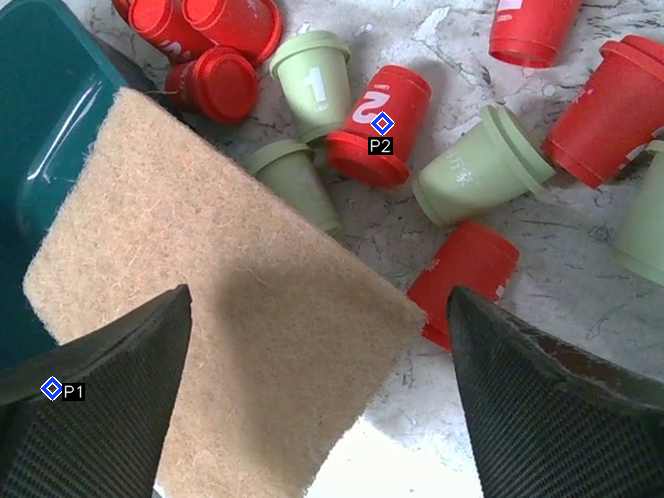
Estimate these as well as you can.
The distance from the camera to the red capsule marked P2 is 190 mm.
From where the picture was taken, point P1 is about 76 mm away.
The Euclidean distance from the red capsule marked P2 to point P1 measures 147 mm.
